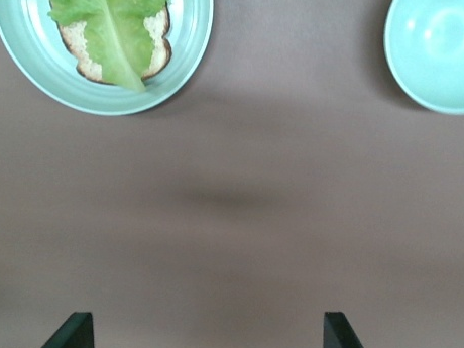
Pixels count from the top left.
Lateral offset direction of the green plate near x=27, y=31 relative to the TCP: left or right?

The green plate near x=27, y=31? left.

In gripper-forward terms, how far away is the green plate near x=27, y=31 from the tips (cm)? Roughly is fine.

21 cm more.

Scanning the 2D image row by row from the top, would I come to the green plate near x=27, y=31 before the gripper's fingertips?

Yes.

